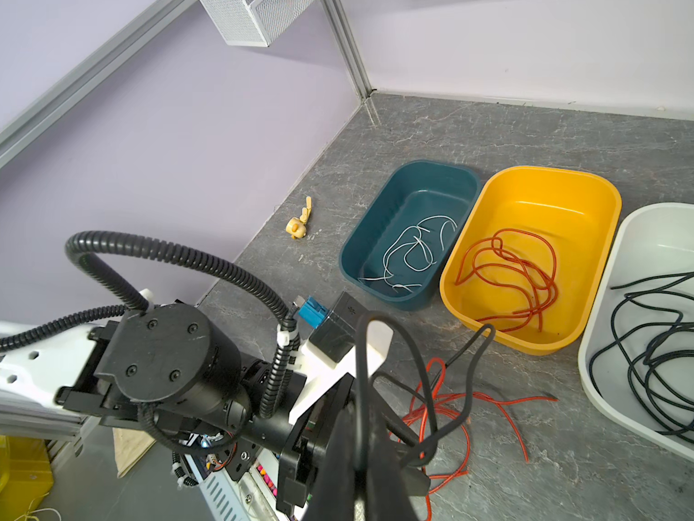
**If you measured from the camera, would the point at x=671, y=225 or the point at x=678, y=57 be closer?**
the point at x=671, y=225

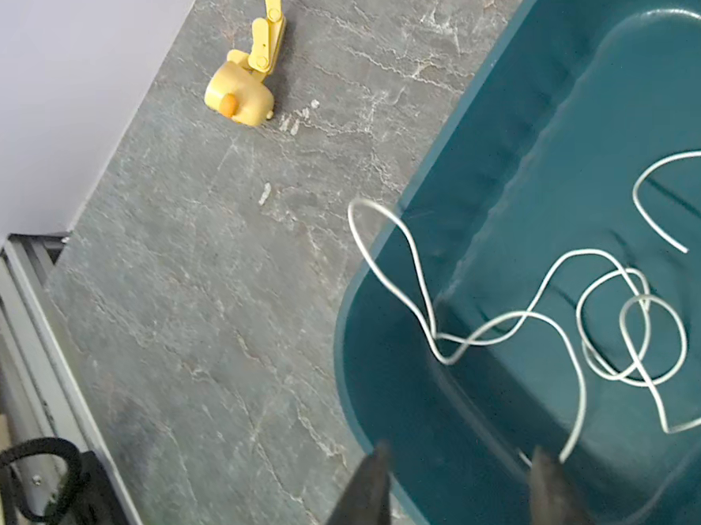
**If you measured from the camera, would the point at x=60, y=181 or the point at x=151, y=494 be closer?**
the point at x=151, y=494

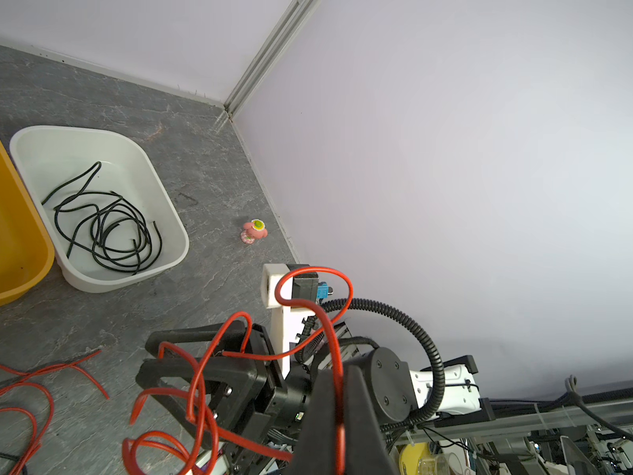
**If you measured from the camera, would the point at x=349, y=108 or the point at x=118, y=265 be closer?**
the point at x=118, y=265

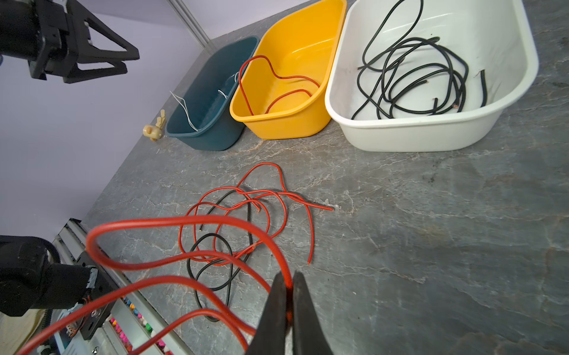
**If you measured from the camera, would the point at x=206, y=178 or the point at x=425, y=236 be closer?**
the point at x=425, y=236

